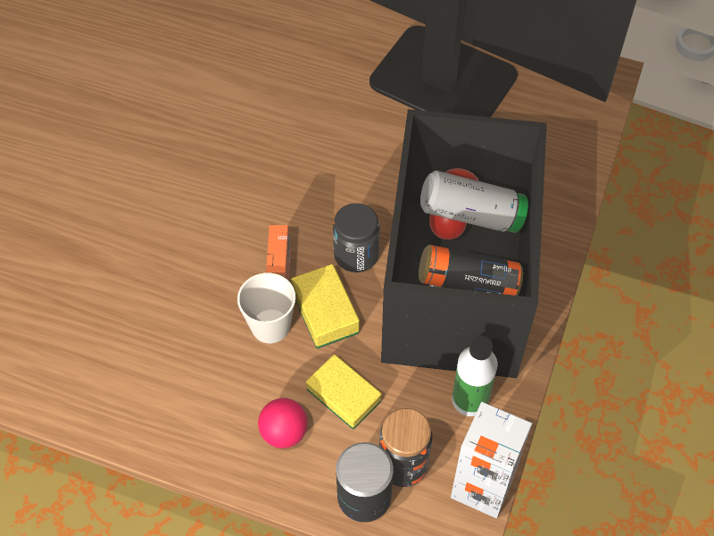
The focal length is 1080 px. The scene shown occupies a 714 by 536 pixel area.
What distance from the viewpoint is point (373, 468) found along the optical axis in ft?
4.561

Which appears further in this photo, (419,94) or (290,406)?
(419,94)

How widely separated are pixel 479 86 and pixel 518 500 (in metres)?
0.834

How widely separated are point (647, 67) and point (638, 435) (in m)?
0.995

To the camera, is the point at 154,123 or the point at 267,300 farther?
the point at 154,123

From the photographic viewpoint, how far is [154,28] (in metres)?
1.941

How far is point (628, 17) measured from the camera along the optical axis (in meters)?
1.540

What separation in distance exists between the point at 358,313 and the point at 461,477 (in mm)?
336

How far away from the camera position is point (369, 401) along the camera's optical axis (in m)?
1.528

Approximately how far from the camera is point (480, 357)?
141.3 cm

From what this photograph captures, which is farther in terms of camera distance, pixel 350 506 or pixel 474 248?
pixel 474 248

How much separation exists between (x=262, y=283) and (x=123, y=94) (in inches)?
19.67

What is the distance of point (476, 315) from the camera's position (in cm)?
143.6

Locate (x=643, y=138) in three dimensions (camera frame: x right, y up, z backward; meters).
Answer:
(0.696, 0.315, -2.618)

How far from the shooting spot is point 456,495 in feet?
4.805

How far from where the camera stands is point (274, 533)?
6.929 ft

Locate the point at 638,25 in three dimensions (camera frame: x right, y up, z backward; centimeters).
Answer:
(67.7, 58.2, -259.5)
